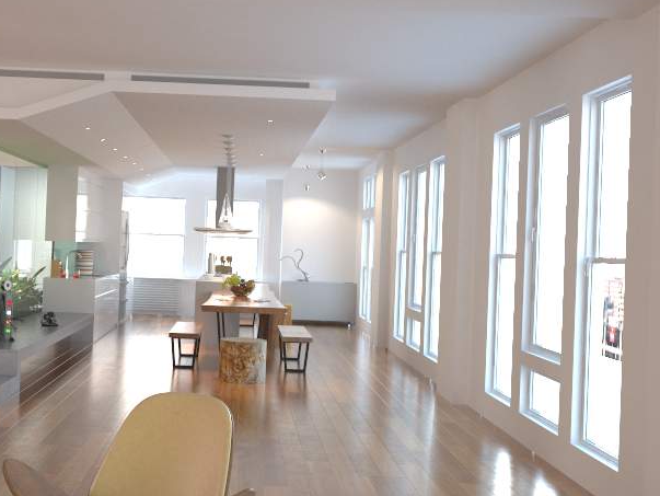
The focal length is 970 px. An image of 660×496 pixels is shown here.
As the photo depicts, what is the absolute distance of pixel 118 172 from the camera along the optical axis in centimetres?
1359

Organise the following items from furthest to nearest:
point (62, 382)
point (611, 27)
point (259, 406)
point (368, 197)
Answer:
point (368, 197) > point (62, 382) > point (259, 406) > point (611, 27)

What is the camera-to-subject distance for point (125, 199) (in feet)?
50.0

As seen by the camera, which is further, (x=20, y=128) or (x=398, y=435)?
(x=20, y=128)

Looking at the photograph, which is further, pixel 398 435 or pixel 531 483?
pixel 398 435

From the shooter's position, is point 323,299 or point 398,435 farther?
point 323,299

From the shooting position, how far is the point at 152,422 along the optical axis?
150 inches

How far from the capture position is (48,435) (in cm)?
647

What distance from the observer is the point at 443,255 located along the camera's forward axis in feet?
30.4

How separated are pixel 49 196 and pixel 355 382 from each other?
5063 millimetres

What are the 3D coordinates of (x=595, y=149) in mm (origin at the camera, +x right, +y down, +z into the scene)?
(1616, -602, 6028)

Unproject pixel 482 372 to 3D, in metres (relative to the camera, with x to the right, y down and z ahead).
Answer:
(1.26, 1.04, 8.20)

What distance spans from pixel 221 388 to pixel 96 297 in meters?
4.20

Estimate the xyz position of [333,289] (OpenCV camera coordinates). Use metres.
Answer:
(0.05, 0.72, 16.84)

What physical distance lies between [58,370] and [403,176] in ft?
17.5

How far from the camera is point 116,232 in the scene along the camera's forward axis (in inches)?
586

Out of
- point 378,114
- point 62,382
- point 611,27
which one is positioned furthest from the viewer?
point 378,114

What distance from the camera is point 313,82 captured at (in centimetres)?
794

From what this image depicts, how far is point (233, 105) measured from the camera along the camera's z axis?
8.27 metres

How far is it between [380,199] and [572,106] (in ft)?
24.3

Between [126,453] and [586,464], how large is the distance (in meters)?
3.07

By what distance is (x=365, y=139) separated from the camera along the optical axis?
1218 cm

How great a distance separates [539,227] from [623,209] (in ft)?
4.60
